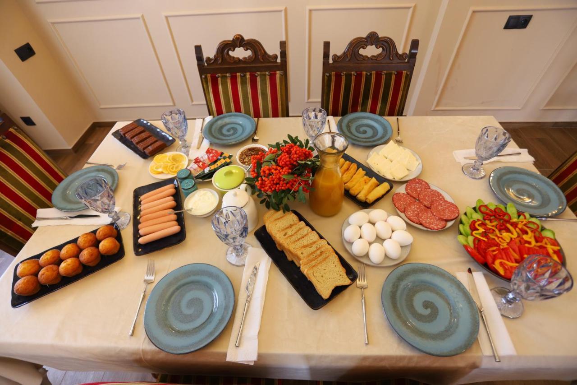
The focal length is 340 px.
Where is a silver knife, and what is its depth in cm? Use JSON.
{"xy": [480, 310], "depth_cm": 81.8}
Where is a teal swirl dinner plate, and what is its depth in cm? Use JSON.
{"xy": [430, 309], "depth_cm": 81.9}
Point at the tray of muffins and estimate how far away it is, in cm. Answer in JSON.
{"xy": [66, 264], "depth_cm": 90.6}
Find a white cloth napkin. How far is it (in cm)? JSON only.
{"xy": [251, 312], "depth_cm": 83.6}
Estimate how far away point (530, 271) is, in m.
0.771
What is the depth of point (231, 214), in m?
0.914
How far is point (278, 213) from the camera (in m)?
0.979
